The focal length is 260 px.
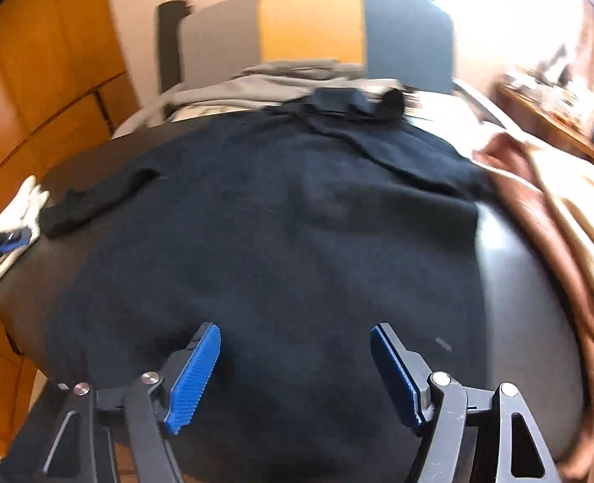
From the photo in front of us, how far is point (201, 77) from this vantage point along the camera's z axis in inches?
32.35

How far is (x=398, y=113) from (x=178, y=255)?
0.344 metres

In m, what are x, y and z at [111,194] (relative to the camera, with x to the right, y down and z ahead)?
(-0.267, -0.072, 0.294)

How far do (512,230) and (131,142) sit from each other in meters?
0.700

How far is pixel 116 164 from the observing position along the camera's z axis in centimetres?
38.9

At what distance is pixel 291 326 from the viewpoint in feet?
0.545

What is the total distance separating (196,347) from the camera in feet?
0.287

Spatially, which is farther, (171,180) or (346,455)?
(171,180)

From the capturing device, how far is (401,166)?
0.277m

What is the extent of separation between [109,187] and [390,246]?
38.7 centimetres

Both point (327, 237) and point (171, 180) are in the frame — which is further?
point (171, 180)

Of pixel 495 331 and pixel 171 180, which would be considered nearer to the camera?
pixel 495 331

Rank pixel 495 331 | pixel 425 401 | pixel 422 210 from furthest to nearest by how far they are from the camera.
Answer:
pixel 422 210, pixel 495 331, pixel 425 401

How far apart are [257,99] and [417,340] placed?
2.439 feet

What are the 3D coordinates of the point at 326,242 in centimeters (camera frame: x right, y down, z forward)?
(2.4, 0.1, 20.8)

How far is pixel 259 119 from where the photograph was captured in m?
0.382

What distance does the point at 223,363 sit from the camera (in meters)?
0.152

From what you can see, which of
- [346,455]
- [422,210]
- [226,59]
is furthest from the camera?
[226,59]

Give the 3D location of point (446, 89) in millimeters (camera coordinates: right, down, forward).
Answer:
(575, -598, 736)

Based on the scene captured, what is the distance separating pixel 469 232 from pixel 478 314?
0.080 metres

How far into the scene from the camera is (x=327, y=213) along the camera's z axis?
229mm

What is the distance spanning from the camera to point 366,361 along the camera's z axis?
14.6 centimetres

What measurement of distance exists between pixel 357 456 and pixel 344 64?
96.1 cm
